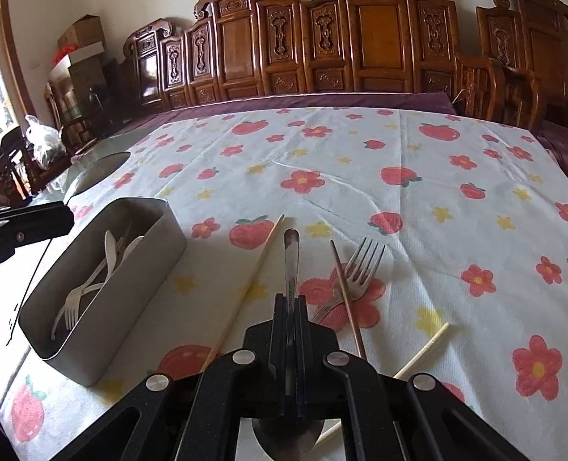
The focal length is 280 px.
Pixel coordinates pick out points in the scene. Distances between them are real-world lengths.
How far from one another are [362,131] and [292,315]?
42.4 cm

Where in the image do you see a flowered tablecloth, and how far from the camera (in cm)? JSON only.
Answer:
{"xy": [424, 185], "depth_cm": 30.4}

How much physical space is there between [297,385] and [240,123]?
1.971ft

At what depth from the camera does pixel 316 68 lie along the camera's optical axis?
1.088m

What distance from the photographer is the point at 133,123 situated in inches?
59.16

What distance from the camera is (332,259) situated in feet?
0.803

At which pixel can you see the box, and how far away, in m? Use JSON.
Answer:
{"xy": [112, 282], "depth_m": 0.198}

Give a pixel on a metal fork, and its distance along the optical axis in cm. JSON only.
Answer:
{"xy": [362, 266], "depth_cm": 23.2}

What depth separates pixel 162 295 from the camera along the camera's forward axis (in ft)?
0.804

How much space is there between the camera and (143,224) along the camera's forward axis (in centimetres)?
31.9

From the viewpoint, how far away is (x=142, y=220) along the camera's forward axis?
313 mm

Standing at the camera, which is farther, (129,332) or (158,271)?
(158,271)

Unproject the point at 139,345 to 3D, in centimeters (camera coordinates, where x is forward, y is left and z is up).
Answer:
(20.5, 12.9, -10.1)

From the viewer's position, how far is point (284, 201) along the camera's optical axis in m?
0.325

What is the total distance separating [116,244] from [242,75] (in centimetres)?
125.1

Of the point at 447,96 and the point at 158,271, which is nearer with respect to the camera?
the point at 158,271

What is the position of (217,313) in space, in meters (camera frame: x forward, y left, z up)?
(0.221, 0.057, -0.070)

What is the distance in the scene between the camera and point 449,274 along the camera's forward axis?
20.5cm

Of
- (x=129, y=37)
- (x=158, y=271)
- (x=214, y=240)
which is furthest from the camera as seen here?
(x=129, y=37)

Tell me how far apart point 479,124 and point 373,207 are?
38.5cm

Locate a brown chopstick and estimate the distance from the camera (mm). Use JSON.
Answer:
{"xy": [345, 292], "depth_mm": 208}
